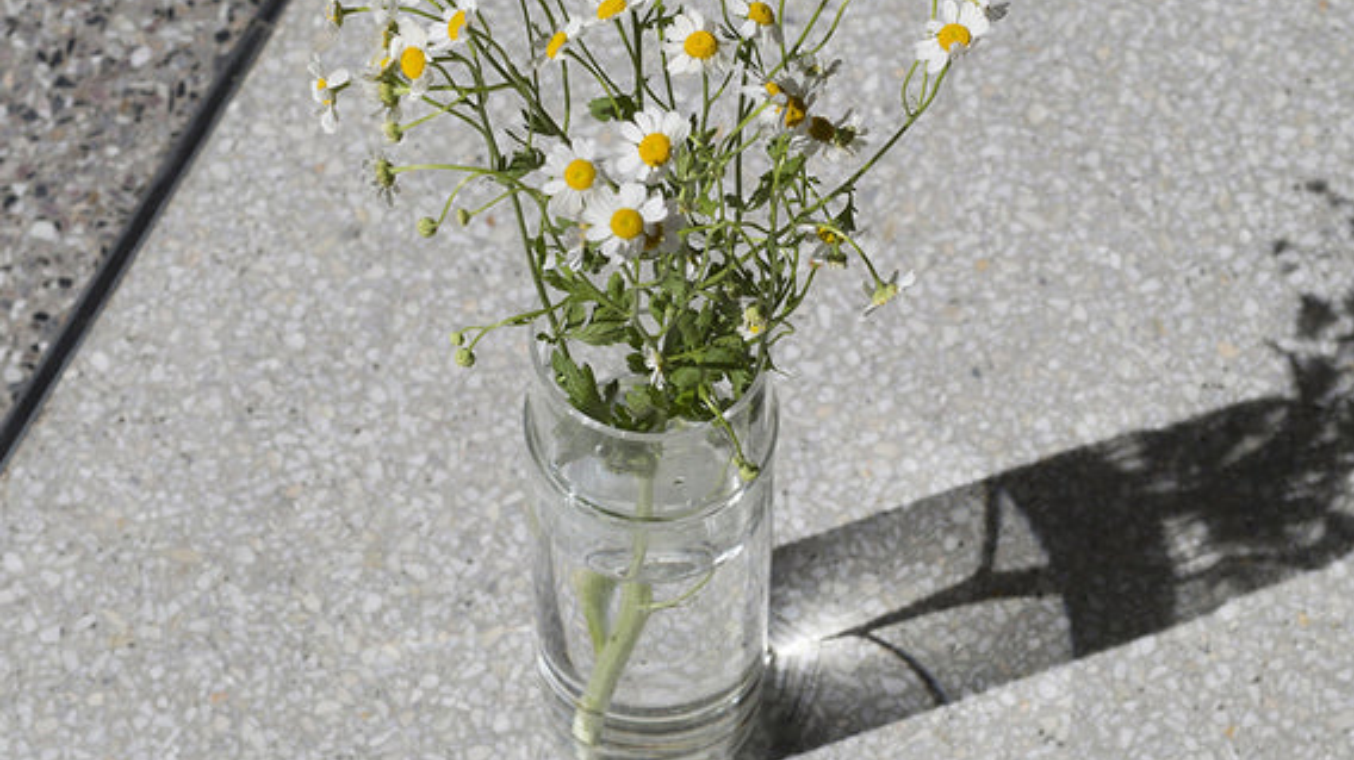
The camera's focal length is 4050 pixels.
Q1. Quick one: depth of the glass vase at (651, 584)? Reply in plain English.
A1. Its depth is about 1.2 m.

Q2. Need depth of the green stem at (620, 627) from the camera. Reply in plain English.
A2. About 1.2 m.

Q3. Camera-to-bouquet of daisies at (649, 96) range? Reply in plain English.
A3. Around 1.1 m.

